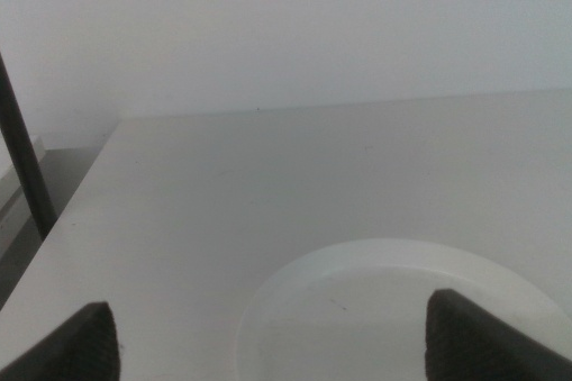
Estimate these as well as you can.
Input: Find the left/right offset of the white bowl @ (407, 315) relative to the tips of the gripper. Roughly is fine. Don't use digits.
Output: Right nine centimetres.
Input: Test item: indicate whether the dark pole @ (7, 112) is located left or right of the gripper.
Output: Left.
Input: How much farther forward along the tool axis is the dark pole @ (7, 112) than the fingertips? Roughly is fine. Don't use digits.
Output: Twenty-nine centimetres.
